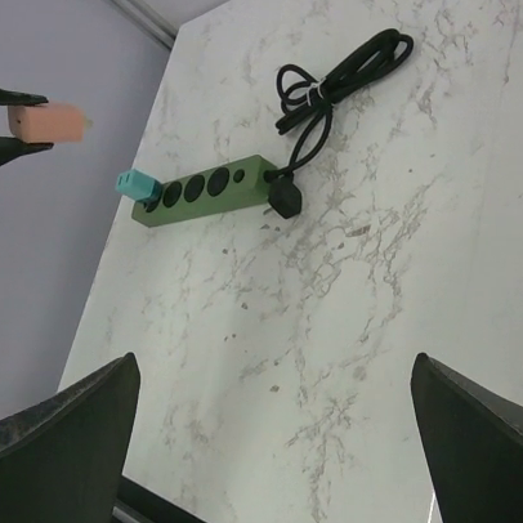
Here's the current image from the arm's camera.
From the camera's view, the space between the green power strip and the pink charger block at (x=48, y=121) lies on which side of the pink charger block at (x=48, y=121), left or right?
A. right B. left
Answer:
A
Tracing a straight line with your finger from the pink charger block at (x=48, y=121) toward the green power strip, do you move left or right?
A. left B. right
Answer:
B
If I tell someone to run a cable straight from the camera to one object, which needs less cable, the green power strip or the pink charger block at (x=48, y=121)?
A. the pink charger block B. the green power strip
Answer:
A
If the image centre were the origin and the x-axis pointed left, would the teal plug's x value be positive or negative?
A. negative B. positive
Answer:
B
